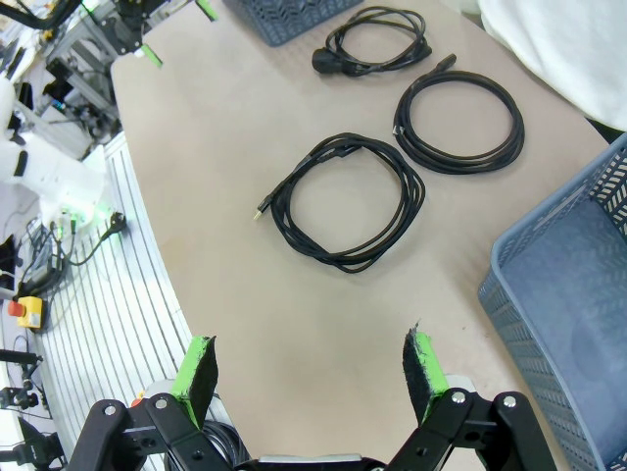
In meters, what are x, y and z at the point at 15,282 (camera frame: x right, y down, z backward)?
(-0.903, 0.123, -0.800)

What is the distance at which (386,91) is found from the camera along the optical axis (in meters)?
0.451

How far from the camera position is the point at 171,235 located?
47.4cm

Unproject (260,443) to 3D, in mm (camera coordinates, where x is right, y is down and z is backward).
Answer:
(-60, 228, -356)

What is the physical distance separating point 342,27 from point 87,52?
1954mm

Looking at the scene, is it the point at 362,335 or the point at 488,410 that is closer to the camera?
the point at 488,410

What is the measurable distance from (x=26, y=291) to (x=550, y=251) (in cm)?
106.3

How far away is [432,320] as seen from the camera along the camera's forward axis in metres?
0.349

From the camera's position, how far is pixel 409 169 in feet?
1.238

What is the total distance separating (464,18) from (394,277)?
1.446 ft

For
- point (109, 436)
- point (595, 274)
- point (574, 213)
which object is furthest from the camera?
point (574, 213)

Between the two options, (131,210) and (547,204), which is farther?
(131,210)

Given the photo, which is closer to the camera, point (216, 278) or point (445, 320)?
point (445, 320)

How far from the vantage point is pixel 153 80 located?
1.994 ft

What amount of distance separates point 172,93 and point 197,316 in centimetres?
40.8

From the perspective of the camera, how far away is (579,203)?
327 millimetres

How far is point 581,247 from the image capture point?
1.043 ft

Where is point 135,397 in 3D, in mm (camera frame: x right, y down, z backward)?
(-333, 293, -565)

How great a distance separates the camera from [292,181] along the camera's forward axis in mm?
433

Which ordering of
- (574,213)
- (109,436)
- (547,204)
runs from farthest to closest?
(574,213) > (547,204) > (109,436)

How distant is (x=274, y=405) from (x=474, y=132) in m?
0.403

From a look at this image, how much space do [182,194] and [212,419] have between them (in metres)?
0.366

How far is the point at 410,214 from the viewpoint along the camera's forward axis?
368 mm
